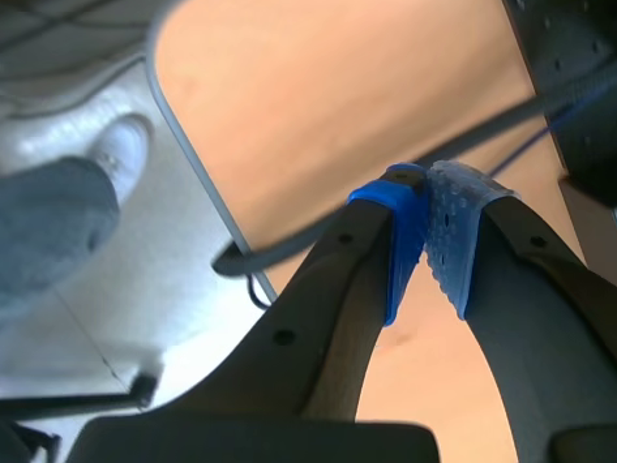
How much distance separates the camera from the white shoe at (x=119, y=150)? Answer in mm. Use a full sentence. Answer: The white shoe at (x=119, y=150) lies at roughly 1013 millimetres from the camera.
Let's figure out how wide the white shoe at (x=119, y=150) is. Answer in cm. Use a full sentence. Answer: The true width of the white shoe at (x=119, y=150) is 10.7 centimetres.
